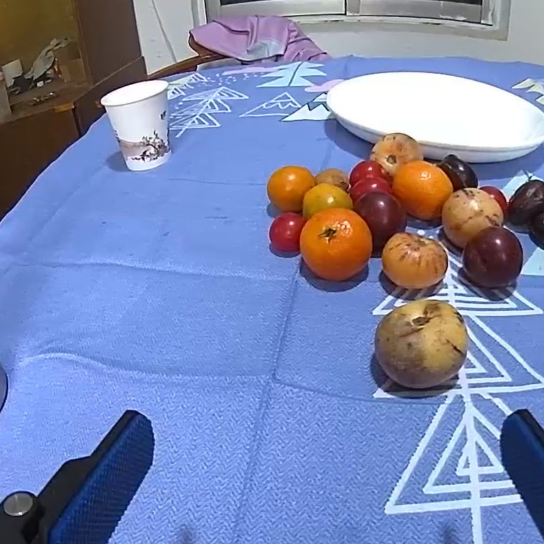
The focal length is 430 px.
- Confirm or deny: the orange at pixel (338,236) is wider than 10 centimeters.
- nope
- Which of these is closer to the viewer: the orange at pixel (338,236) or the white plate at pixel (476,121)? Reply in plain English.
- The nearer to the camera, of the orange at pixel (338,236) and the white plate at pixel (476,121), is the orange.
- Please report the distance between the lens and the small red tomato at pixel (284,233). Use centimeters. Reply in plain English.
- The distance between the lens and the small red tomato at pixel (284,233) is 29 centimeters.
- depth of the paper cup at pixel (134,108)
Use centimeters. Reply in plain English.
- The range from the camera to the paper cup at pixel (134,108) is 36 centimeters.
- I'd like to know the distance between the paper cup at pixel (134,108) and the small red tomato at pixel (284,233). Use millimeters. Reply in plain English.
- A string stretched from the paper cup at pixel (134,108) to the small red tomato at pixel (284,233) would measure 226 millimeters.
